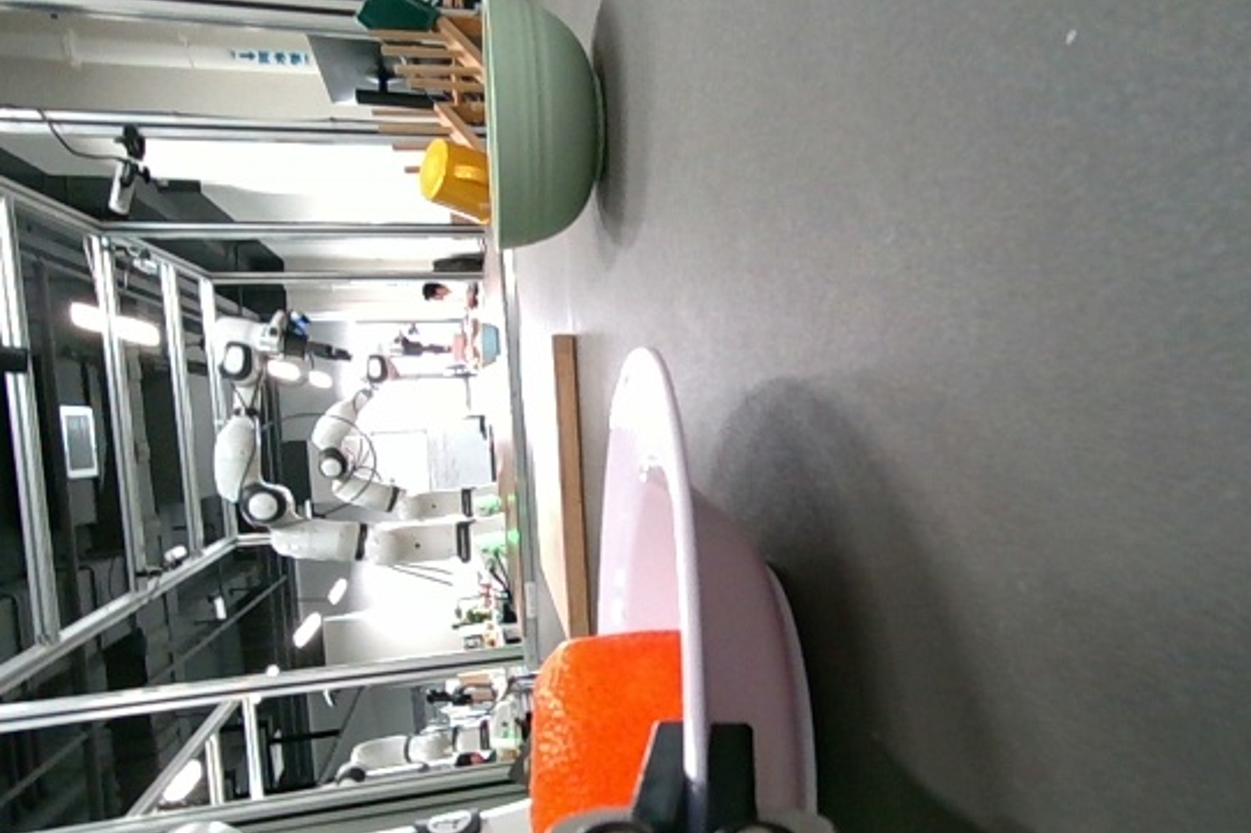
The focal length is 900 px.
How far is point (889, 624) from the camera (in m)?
0.170
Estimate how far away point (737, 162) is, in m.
0.243
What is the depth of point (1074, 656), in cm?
11.7
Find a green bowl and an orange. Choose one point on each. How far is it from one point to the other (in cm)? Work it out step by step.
Green bowl: pixel (545, 114), depth ≈ 43.4 cm
Orange: pixel (608, 688), depth ≈ 19.8 cm
Gap across the image ≈ 23.3 cm
Depth gap = 43.4 - 19.8 = 23.6 cm
Distance = √(gap across the image² + depth gap²) = √(23.3² + 23.6²) = 33.2 cm
